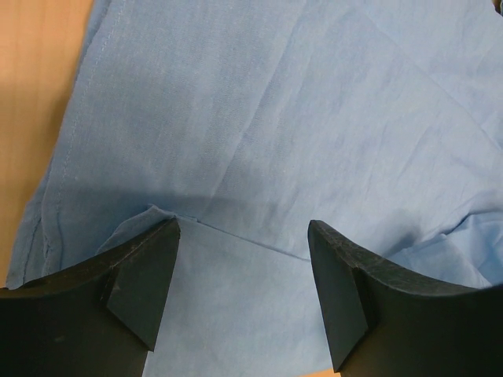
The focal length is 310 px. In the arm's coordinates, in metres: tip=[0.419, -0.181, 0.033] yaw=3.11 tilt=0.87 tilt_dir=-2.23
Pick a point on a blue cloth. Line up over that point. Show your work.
Blue cloth: at (248, 119)
Going straight down, the gripper lands at: (211, 211)
Offset right in the picture ≈ 0.020 m
Offset up in the picture ≈ 0.051 m
Picture right, in the arm's axes = (cos(yaw), sin(yaw)) = (cos(3.11), sin(3.11)) = (-1.000, 0.032)
Picture up, in the arm's axes = (-sin(yaw), cos(yaw)) = (-0.032, -1.000)
Move = offset right × picture right + offset up × picture up = 0.020 × (-1.000, 0.032) + 0.051 × (-0.032, -1.000) = (-0.022, -0.050) m
Goal = tip + move = (0.419, -0.181) + (-0.022, -0.050) = (0.397, -0.231) m
Distance to move = √((-0.022)² + (-0.050)²) = 0.055 m
Lined up before moving (within 0.02 m)? 0.055 ≥ 0.02, so no
